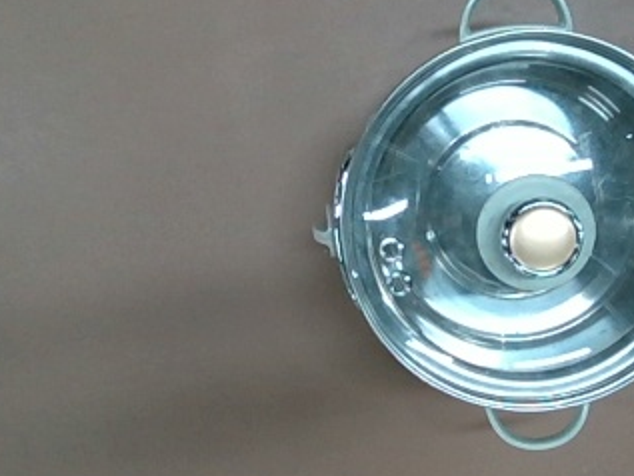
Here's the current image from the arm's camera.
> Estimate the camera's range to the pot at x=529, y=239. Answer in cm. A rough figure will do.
43 cm
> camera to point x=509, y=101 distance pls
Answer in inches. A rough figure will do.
21 in
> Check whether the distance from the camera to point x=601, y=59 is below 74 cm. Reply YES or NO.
YES
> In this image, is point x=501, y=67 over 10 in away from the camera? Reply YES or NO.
YES
